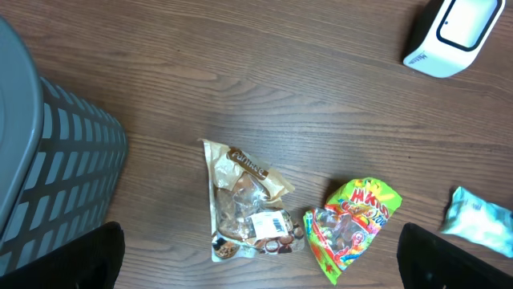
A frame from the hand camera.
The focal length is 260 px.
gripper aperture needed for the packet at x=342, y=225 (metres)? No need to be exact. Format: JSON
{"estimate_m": 0.09}
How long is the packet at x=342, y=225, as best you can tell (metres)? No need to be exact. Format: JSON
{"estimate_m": 0.15}
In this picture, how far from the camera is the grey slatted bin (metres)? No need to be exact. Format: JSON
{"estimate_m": 0.22}
